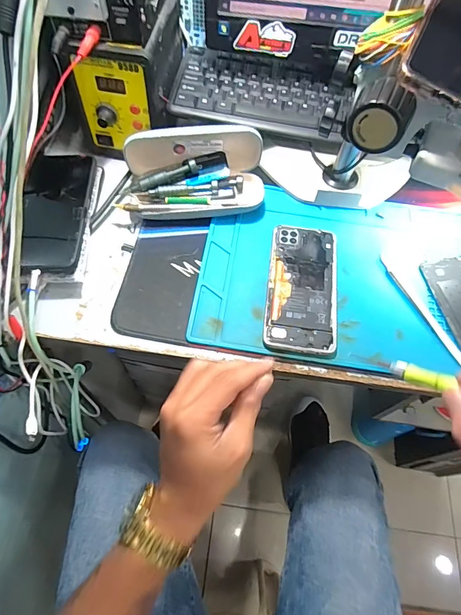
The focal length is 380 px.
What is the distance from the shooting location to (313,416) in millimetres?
1032

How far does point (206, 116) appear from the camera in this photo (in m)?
0.482

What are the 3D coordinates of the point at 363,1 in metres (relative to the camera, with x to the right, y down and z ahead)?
(0.146, -0.336, 0.419)

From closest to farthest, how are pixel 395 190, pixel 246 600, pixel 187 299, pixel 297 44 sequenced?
1. pixel 187 299
2. pixel 297 44
3. pixel 395 190
4. pixel 246 600

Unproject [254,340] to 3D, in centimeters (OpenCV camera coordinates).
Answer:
(2.5, 3.4, 39.3)

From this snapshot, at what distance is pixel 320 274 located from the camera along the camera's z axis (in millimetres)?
427

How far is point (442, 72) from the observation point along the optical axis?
46.4 cm

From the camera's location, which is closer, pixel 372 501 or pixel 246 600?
pixel 372 501

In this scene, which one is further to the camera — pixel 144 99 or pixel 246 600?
pixel 246 600

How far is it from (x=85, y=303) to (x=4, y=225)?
0.108 metres

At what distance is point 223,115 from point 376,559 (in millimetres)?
569

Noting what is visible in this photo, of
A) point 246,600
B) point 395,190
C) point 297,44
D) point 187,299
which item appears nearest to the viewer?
point 187,299

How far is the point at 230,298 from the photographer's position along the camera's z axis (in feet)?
1.366

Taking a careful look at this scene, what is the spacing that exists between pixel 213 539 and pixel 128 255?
0.809 m

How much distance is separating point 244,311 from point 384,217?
22.3cm

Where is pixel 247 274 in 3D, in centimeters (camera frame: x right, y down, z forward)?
(1.9, -3.7, 43.1)

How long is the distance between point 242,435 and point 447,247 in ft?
1.128

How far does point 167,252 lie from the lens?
17.46 inches

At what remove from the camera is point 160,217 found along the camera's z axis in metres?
0.453

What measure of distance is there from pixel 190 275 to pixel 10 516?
42.9cm

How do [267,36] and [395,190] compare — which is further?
[395,190]

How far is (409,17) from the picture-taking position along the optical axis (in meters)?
0.312

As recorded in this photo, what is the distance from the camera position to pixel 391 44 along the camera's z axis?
12.46 inches
